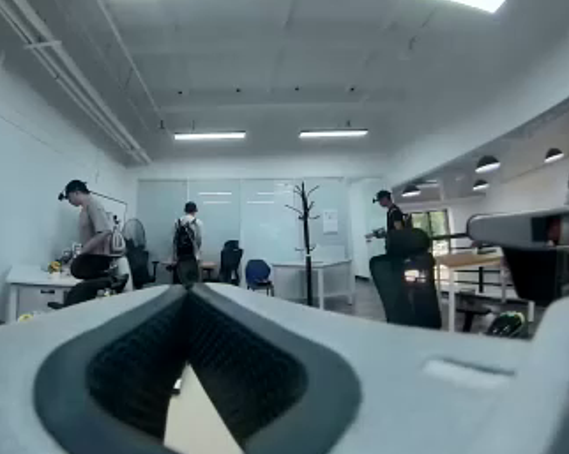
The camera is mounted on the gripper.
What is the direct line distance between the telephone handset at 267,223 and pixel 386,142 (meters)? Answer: I'd need a view that shows the telephone handset, and this one doesn't.
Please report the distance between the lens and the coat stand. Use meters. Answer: 2.99 metres.
